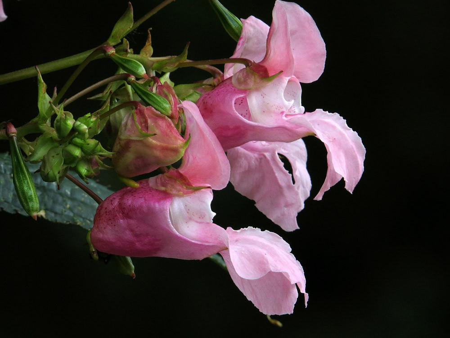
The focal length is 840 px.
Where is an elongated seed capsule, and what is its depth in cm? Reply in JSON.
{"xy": [22, 176], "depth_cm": 14.2}
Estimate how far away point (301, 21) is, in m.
0.15
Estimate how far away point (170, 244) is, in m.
0.14
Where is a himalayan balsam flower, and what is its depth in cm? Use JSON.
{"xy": [193, 227], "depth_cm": 14.4}
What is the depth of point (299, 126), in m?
0.15
